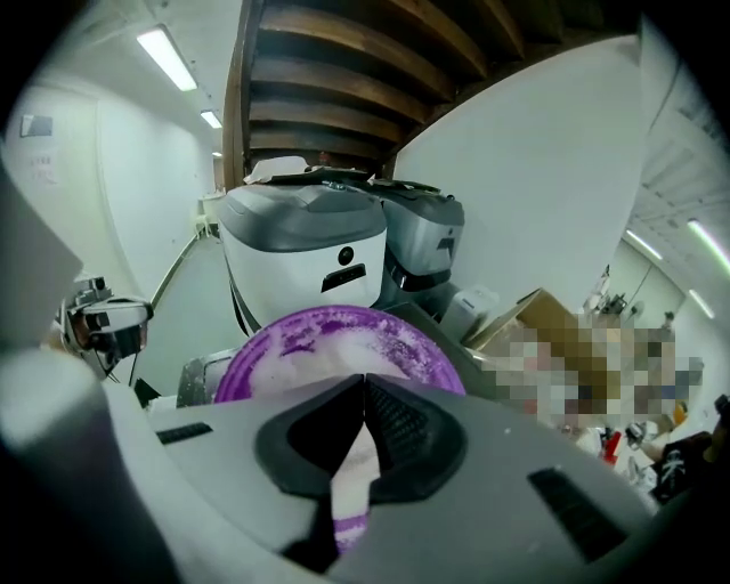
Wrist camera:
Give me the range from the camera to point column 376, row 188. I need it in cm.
86.7 cm.

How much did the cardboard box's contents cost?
The photo can't tell us what the contents cost.

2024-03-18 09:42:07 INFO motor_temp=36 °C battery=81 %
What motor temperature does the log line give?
36 °C

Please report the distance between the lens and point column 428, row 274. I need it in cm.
96.4 cm.

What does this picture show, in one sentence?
A wide-angle view over a gripper with black fingertips shows a round purple item dusted with white, with bulky grey and white machines behind it under a wooden staircase.

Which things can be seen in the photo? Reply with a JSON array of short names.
["gripper with black fingertips", "round purple item with white material", "grey and white machines", "underside of wooden stairs", "open cardboard box", "white walls", "ceiling lights"]

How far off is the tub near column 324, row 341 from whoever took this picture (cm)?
17.1 cm.

